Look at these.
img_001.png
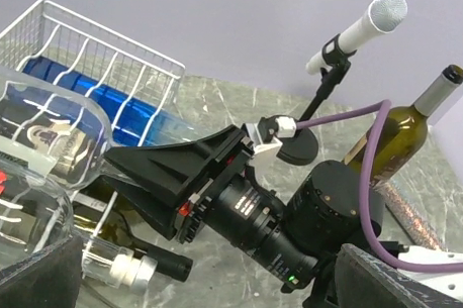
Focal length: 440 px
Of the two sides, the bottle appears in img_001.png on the left.
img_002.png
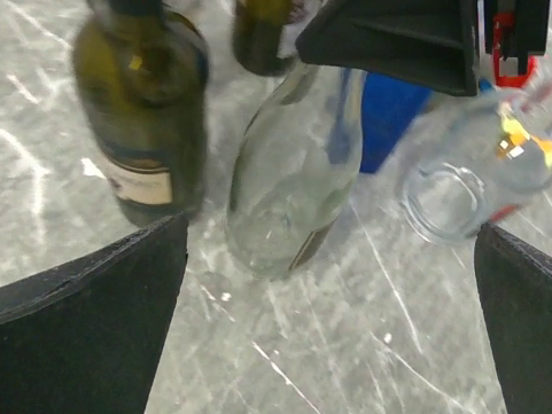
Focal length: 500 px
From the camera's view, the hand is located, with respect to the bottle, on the right.
